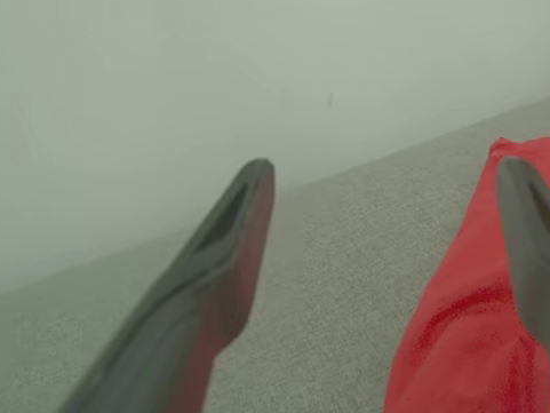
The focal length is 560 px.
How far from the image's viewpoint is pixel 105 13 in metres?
0.447

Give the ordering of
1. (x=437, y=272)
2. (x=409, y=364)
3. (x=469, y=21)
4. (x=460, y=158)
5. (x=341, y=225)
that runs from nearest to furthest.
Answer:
1. (x=409, y=364)
2. (x=437, y=272)
3. (x=341, y=225)
4. (x=460, y=158)
5. (x=469, y=21)

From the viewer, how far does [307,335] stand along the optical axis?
10.76 inches

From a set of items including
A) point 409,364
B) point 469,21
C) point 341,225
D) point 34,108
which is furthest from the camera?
point 469,21

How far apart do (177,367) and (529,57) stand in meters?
0.610

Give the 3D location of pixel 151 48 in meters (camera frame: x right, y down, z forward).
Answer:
(-0.101, -0.130, 0.468)

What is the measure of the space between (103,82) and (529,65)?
1.451 ft

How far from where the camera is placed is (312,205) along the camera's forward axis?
386mm

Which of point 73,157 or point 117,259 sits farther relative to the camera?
point 73,157

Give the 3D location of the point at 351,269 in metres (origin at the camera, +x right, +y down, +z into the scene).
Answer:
(0.041, 0.034, 0.306)

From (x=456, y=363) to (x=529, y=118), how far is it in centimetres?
30.1

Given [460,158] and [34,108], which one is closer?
[460,158]

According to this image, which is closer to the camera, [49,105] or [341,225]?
[341,225]

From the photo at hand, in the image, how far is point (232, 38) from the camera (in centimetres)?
48.1

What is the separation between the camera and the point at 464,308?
229 millimetres

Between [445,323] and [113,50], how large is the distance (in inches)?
13.85

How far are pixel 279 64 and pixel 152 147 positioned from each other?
132 mm

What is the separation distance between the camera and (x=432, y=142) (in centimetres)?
44.3

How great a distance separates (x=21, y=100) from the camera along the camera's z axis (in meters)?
0.461

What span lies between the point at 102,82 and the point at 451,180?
0.291 meters

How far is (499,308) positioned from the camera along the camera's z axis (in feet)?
0.730

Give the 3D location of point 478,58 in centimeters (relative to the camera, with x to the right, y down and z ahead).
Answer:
(21.6, -15.6, 55.8)

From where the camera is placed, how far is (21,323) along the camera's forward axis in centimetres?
33.9
